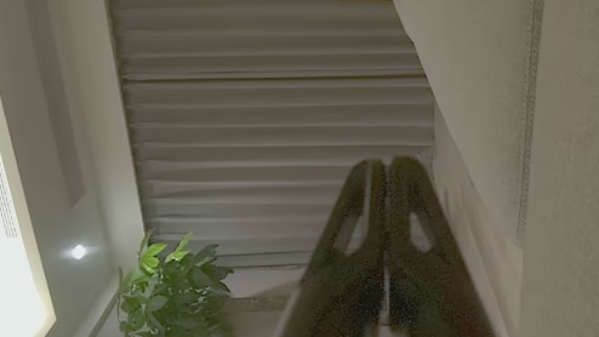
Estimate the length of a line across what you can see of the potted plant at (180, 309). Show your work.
Physical size ~ 60.5 cm
Edges: (117, 312), (223, 308)
Apparent size = sqrt((223 - 117)**2 + (312 - 308)**2) = 106 px
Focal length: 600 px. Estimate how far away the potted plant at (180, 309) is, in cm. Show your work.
Distance from the camera = focal length * physical size / apparent size = 600 * 60.5 / 106 = 342.5 cm
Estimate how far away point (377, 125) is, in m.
3.955
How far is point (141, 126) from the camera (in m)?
3.946
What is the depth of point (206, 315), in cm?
350.5
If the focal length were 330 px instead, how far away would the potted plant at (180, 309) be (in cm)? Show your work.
Distance from the camera = focal length * physical size / apparent size = 330 * 60.5 / 106 = 188.3 cm
